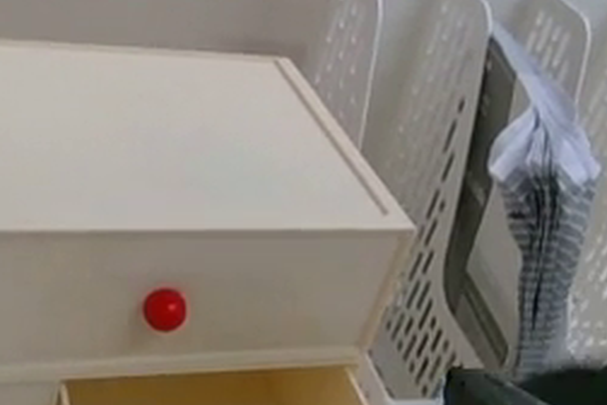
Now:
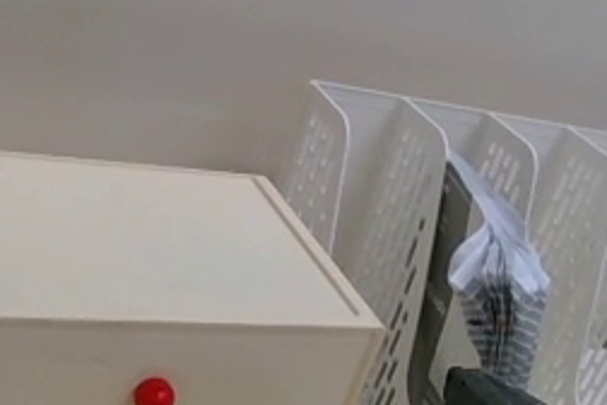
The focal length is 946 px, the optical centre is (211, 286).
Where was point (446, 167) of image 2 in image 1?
[489, 42]
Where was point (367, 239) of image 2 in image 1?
[402, 122]
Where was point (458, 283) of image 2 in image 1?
[499, 173]
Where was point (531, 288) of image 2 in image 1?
[579, 177]
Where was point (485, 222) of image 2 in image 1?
[530, 105]
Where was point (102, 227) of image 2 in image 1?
[106, 123]
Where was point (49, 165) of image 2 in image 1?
[50, 53]
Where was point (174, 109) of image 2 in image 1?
out of view
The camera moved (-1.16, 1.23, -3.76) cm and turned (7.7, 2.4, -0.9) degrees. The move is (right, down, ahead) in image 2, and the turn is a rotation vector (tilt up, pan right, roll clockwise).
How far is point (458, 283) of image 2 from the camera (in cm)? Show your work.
Match in image 1: (499, 173)
Lens distortion: small
Without the rotation = (499, 173) rotated by (-7.7, -2.4, 0.9) degrees = (455, 305)
Disparity in y = 305 - 283 = 22 px
Pixels from centre = 305 - 286 = 19 px
Depth = (focal length * move down - pixels from centre * move ahead) / disparity = (946 * 1.23 - 19 * (-3.76)) / 22 = (1163.58 - (-71.44)) / 22 = 1235.02 / 22 = 56.1 cm
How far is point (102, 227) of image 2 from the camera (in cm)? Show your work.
Match in image 1: (106, 123)
Lens distortion: small
Without the rotation = (106, 123) rotated by (-7.7, -2.4, 0.9) degrees = (69, 249)
Disparity in x = 69 - 102 = -33 px
Pixels from centre = 69 - 211 = -142 px
Depth = (focal length * move right - pixels from centre * move ahead) / disparity = (946 * (-1.16) - (-142) * (-3.76)) / (-33) = (-1097.36 - 533.92) / (-33) = -1631.28 / (-33) = 49.4 cm
